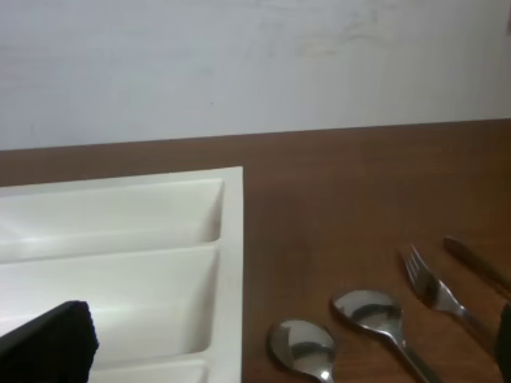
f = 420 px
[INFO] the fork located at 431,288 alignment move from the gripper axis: Right by 0.109 m / down by 0.152 m
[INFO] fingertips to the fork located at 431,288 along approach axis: 0.191 m
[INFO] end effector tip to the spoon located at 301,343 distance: 0.218 m
